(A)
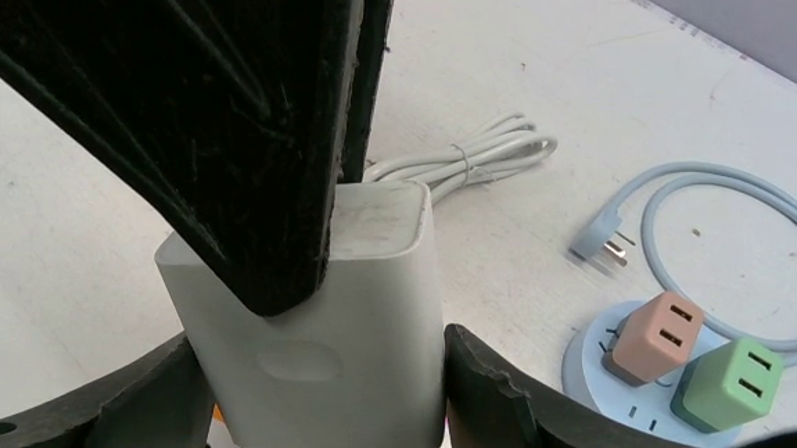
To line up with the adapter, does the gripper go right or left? right
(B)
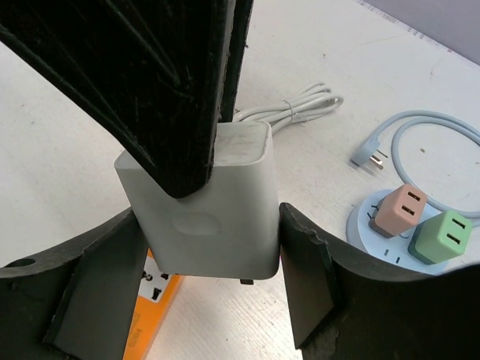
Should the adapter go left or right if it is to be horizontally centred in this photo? left
